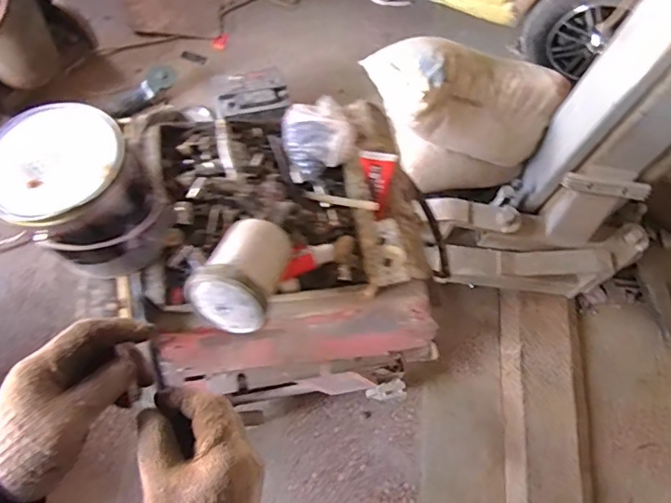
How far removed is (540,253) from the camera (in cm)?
163.8

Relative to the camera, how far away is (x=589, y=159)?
141.4 centimetres

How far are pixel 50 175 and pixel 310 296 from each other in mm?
351

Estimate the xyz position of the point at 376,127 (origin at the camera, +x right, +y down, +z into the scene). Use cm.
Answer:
(6.6, -20.2, 85.5)

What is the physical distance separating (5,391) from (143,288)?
30.7 centimetres

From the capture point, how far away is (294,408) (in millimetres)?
1508

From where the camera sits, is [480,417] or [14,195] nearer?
[14,195]

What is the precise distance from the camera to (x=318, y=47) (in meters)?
2.245

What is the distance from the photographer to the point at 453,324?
5.435 feet

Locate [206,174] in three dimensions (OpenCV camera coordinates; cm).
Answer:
(-19.7, -11.7, 80.9)

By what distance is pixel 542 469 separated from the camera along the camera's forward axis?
1509 mm

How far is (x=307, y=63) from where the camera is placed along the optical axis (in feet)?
7.386

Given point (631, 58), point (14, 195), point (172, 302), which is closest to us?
point (14, 195)

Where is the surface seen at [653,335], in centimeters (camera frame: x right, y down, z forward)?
(106.1, 28.1, 174.2)

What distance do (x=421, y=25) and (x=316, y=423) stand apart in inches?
65.01

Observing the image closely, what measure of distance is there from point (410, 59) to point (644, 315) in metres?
1.167

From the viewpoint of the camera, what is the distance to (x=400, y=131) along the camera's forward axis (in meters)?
1.538

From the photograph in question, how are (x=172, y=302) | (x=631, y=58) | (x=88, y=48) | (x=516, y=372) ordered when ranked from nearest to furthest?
(x=172, y=302) → (x=631, y=58) → (x=516, y=372) → (x=88, y=48)

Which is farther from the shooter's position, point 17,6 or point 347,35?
point 347,35

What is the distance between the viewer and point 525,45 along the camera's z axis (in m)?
2.092

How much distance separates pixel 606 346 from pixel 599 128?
75.7cm

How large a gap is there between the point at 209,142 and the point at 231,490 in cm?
56.7

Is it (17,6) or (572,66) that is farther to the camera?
(572,66)
